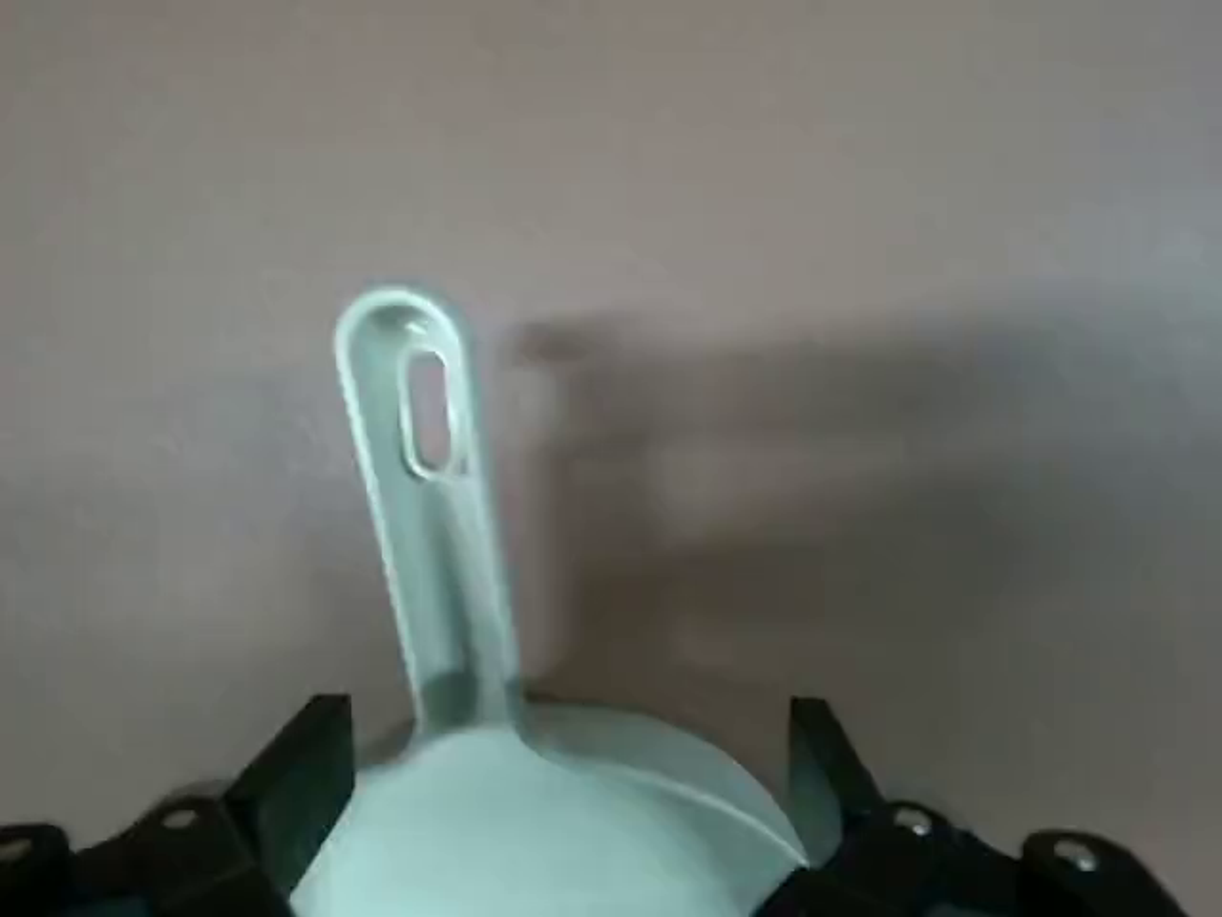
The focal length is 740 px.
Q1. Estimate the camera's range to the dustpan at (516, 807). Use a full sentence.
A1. The photo places the dustpan at (516, 807) at a depth of 8.1 inches.

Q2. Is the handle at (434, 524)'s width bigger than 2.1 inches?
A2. no

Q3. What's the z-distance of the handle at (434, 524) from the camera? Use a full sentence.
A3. From the viewpoint of this photo, the handle at (434, 524) is 7.7 inches away.

